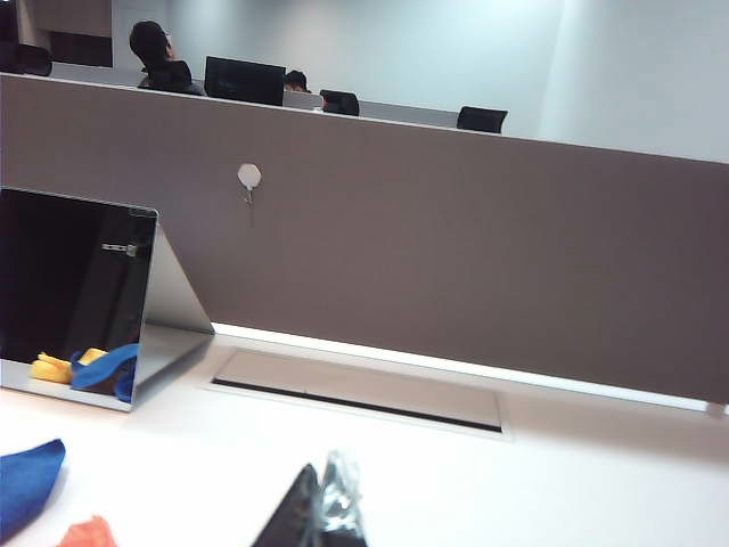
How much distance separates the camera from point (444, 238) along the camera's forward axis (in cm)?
69.7

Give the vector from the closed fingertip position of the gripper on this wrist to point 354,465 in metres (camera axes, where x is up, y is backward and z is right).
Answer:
(-0.166, -0.449, -0.008)

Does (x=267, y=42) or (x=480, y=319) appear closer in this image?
(x=480, y=319)

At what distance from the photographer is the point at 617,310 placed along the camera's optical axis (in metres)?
0.700

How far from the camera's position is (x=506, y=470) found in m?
0.568

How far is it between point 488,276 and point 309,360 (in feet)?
0.921

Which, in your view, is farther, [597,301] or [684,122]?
[684,122]

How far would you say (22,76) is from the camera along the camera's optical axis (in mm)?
698

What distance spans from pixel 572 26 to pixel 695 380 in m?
3.145

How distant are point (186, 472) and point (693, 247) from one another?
648mm

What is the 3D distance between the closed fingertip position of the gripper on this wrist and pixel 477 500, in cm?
47.7

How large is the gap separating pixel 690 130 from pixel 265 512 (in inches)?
99.52

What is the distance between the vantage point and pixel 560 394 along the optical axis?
741mm

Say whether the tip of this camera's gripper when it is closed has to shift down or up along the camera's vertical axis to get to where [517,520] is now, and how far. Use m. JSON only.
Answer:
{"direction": "down", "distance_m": 0.200}

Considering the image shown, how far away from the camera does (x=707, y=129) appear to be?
7.319 feet

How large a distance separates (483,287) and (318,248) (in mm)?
236

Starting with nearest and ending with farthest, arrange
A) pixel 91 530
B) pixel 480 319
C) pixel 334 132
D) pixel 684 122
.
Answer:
pixel 91 530, pixel 334 132, pixel 480 319, pixel 684 122

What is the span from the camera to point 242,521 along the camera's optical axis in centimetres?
45.8

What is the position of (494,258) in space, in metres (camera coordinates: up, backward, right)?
(0.018, -0.697, 0.167)

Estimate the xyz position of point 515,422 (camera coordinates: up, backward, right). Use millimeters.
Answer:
(-191, -660, 183)

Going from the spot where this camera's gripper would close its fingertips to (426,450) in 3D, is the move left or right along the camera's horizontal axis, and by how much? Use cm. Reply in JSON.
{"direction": "right", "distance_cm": 7.1}

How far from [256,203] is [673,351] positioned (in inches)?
23.82

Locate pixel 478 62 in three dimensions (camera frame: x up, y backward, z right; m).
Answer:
(1.400, -3.472, 0.720)

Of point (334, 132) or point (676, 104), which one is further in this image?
point (676, 104)

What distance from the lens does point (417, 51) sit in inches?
139.61

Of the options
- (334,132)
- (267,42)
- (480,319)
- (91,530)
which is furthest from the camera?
(267,42)

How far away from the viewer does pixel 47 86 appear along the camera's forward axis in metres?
0.698
